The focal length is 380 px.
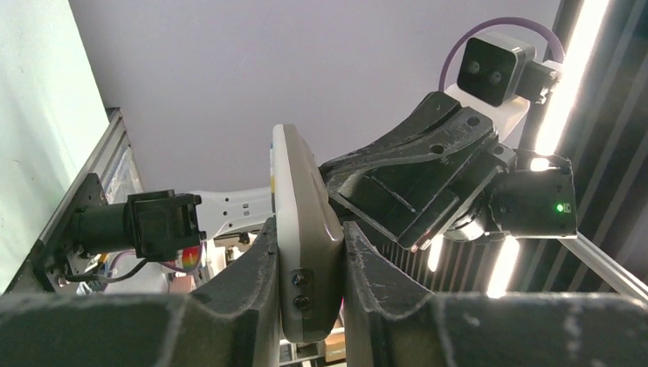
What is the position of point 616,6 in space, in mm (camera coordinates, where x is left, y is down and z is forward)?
(-1376, -831, 1749)

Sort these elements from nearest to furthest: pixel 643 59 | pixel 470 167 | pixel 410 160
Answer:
pixel 410 160
pixel 470 167
pixel 643 59

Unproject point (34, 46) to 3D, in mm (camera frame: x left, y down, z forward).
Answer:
(343, -162, 436)

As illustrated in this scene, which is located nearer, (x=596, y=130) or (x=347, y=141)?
(x=347, y=141)

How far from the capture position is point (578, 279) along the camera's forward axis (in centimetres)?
215.5

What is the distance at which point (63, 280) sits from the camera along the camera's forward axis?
16.34 inches

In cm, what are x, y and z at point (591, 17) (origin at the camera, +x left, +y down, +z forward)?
(-133.9, -82.8, 186.2)

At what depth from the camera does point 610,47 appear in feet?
5.925

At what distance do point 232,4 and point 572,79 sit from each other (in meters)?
2.060

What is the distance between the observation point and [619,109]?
70.89 inches

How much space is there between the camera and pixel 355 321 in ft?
0.294

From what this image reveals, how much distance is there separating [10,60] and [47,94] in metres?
0.070

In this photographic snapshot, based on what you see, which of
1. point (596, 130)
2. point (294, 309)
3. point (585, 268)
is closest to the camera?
point (294, 309)

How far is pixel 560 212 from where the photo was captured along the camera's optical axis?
0.278m

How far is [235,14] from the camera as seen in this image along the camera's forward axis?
658 mm

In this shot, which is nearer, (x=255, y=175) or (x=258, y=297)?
(x=258, y=297)

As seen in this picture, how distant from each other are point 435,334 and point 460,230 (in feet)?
0.969

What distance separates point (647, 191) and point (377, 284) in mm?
2191

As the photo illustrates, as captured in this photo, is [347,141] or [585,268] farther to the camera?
[585,268]

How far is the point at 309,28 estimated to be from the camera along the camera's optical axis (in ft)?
2.302

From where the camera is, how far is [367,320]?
0.069m

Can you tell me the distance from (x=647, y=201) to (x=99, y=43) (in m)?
2.185

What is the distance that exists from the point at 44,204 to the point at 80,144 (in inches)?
5.55
